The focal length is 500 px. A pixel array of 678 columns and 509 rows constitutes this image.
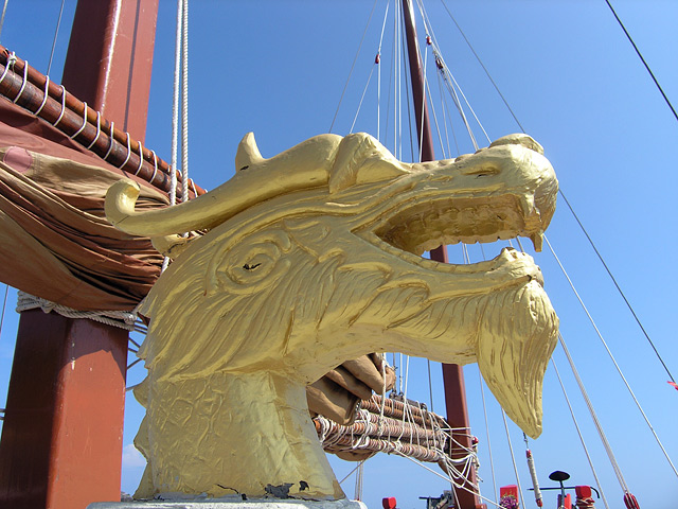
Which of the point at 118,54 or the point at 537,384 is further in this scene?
the point at 118,54

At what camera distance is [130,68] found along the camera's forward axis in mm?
1632

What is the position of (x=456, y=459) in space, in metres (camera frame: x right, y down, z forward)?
(0.99, 1.74, 4.25)

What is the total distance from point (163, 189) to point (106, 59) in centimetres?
52

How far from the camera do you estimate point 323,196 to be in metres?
0.62

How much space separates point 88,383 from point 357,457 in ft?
5.94

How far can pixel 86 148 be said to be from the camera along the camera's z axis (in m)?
1.21

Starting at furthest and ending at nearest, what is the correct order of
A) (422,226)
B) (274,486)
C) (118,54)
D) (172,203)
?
(118,54), (172,203), (422,226), (274,486)

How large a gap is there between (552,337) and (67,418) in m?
1.06

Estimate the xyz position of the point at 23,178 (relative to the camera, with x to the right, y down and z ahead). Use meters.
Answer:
(-0.58, -0.14, 0.92)

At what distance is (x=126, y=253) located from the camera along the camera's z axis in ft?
3.60

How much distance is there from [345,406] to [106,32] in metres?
1.37

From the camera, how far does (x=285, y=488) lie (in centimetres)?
50

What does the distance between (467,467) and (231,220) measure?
4.22 metres

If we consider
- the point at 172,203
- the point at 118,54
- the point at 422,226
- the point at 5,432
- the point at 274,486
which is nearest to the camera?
the point at 274,486

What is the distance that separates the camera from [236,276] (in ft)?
1.95

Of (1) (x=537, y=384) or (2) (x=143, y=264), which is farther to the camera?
(2) (x=143, y=264)

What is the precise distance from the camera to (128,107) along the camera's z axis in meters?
1.59

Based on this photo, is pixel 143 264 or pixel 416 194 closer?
pixel 416 194

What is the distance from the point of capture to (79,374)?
1173 millimetres

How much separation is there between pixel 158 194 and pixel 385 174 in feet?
2.53

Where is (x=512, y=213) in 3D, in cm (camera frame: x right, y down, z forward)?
(20, -5, 58)

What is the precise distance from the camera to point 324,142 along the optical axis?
0.62m
